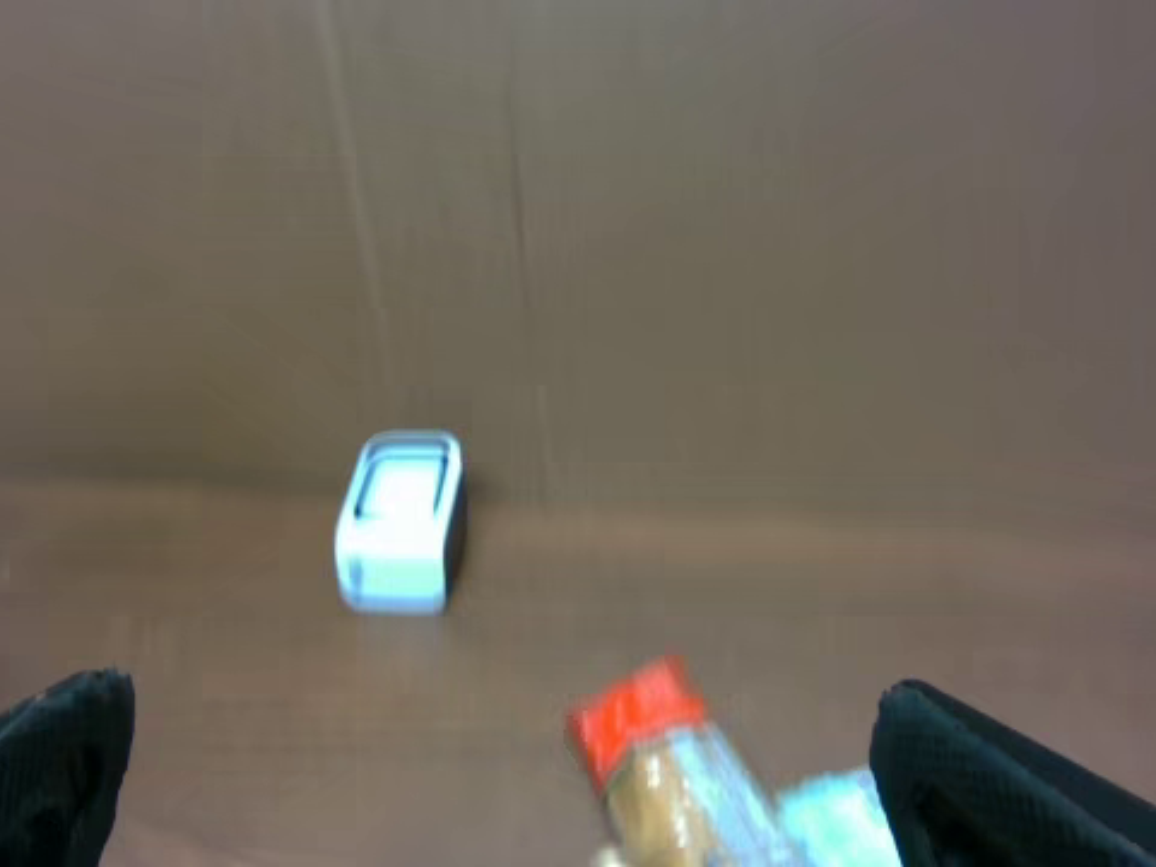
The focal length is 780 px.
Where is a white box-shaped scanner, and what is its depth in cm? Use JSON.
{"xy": [400, 518], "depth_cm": 62.3}
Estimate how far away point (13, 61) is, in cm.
69.0
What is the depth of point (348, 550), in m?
0.61
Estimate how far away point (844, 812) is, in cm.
41.5
